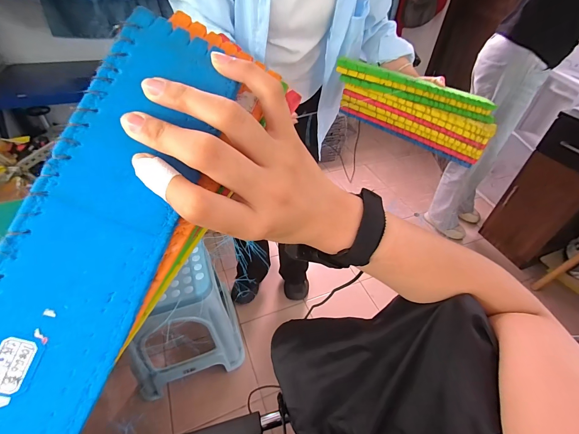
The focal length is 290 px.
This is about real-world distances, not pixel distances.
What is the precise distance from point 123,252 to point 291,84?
0.73 m

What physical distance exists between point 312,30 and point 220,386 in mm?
1193

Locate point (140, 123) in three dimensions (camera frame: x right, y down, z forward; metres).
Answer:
(-0.080, -0.050, 0.160)

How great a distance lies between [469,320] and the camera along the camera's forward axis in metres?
0.23

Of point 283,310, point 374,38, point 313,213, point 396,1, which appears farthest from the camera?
point 396,1

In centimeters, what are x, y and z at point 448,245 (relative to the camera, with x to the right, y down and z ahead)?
(15.3, 2.8, 27.4)

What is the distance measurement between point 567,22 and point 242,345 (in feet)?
5.60

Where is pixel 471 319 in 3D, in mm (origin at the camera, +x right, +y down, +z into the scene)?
(148, 84, 231)

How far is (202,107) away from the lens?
15.8 centimetres

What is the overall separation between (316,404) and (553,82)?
210.1 cm

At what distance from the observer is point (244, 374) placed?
1133 millimetres

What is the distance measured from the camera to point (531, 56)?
1085mm

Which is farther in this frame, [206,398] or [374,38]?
[206,398]

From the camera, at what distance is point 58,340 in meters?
0.15

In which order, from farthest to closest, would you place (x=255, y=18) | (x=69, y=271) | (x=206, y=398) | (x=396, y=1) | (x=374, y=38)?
(x=396, y=1) → (x=206, y=398) → (x=374, y=38) → (x=255, y=18) → (x=69, y=271)

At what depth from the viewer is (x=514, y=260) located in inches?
66.27

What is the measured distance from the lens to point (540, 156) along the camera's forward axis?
129.7 cm

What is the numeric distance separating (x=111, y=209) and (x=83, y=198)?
0.01 metres

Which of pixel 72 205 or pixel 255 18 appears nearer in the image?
pixel 72 205

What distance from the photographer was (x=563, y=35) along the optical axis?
1.04 m

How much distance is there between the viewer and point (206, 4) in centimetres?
56.7

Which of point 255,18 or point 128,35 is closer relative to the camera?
point 128,35

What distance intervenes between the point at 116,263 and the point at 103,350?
0.145 ft
